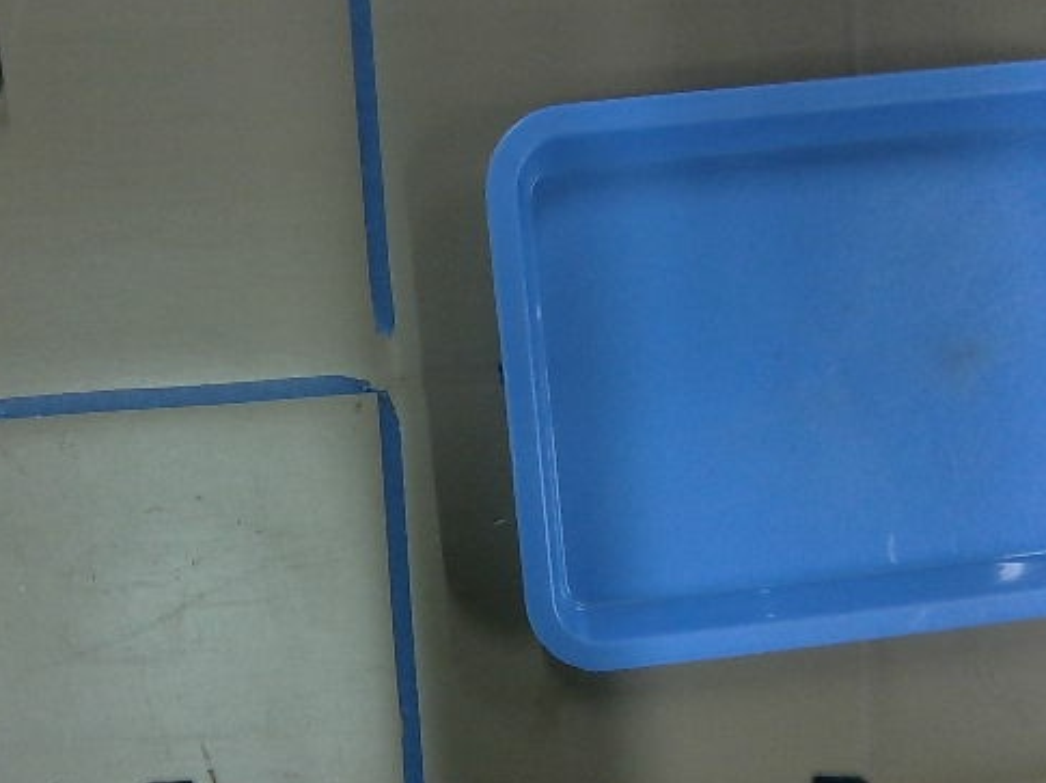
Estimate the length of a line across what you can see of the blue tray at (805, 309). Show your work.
Actual size ≈ 26.4 cm
Opposite edges: (797, 85), (848, 639)
Size in pixels = √((848 - 797)² + (639 - 85)²) = 556 px
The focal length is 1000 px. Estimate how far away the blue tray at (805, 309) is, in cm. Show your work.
Depth = focal length · actual size / size in pixels = 1000 · 26.4 / 556 = 47.5 cm
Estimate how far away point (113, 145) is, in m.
0.478
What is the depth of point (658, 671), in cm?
51.7
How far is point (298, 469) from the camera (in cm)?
49.8
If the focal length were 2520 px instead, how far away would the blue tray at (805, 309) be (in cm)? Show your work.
Depth = focal length · actual size / size in pixels = 2520 · 26.4 / 556 = 119.7 cm
